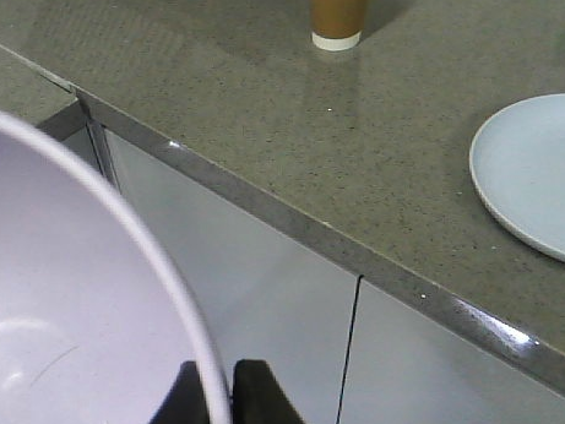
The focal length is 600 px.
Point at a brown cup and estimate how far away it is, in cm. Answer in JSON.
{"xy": [340, 0], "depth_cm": 67.9}
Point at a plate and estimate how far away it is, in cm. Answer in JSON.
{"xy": [543, 156], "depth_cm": 57.6}
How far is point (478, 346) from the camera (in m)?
0.524
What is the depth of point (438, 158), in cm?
59.9
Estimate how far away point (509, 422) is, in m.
0.563
